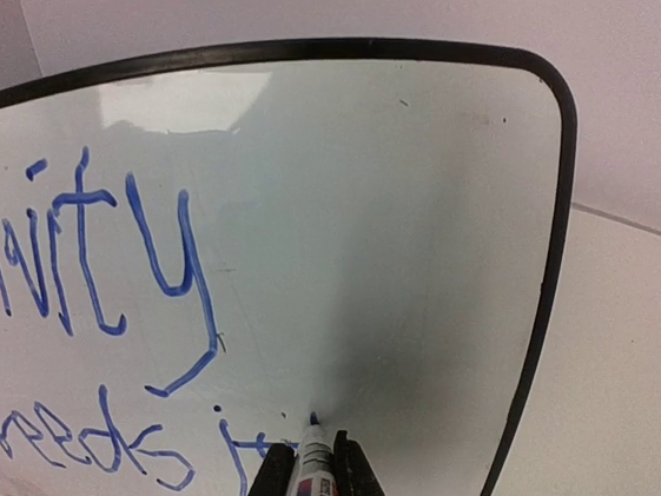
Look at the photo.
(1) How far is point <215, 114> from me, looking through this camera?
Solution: In camera coordinates, point <215, 114> has a depth of 10.3cm.
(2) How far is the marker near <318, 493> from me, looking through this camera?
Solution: In camera coordinates, the marker near <318, 493> has a depth of 6.6cm.
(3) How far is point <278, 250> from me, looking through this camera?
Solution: In camera coordinates, point <278, 250> has a depth of 11.7cm.
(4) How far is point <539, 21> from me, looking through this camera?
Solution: In camera coordinates, point <539, 21> has a depth of 30.9cm.
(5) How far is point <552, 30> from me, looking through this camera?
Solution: In camera coordinates, point <552, 30> has a depth of 30.9cm.
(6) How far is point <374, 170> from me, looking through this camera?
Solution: In camera coordinates, point <374, 170> has a depth of 11.0cm.
